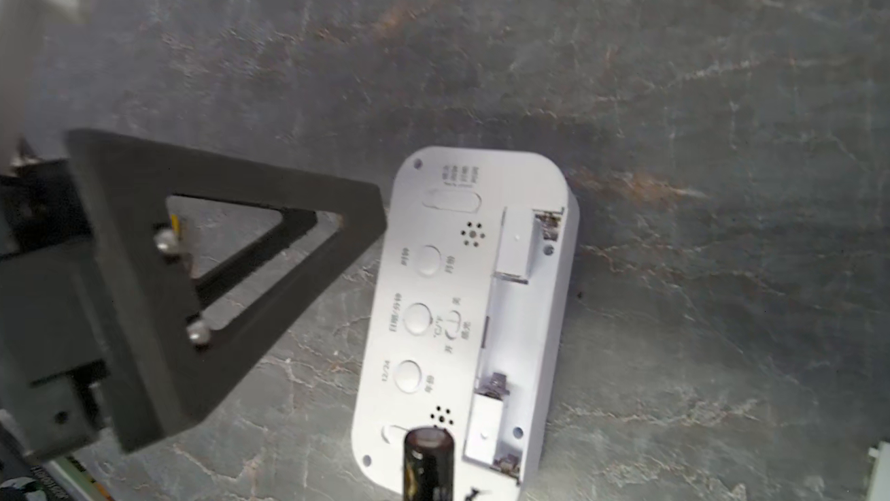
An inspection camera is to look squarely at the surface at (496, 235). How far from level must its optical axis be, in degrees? Around 87 deg
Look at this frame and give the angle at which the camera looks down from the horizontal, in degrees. Around 68 deg
